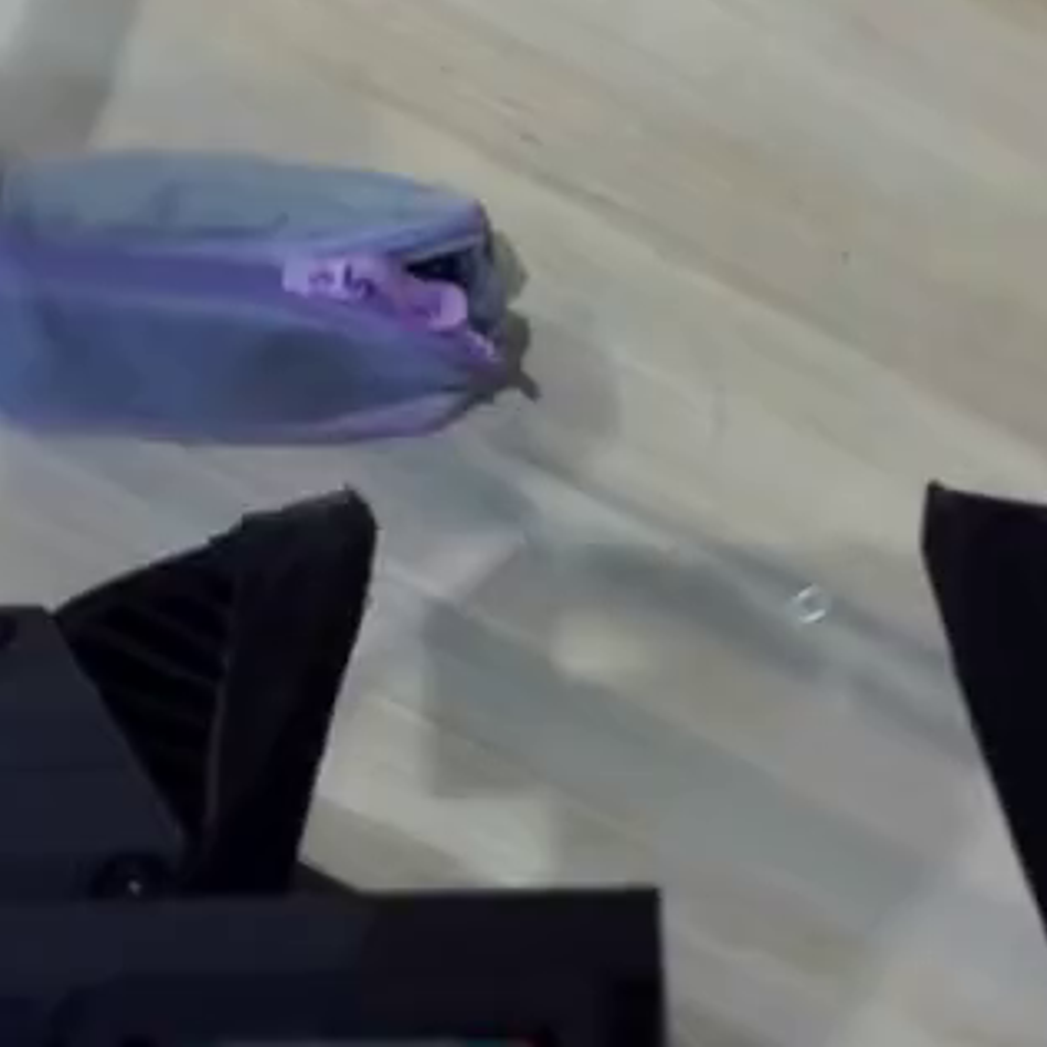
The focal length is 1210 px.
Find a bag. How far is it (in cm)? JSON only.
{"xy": [203, 299], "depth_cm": 32.3}
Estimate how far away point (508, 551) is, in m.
0.42
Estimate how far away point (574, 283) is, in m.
0.43
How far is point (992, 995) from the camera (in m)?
0.43
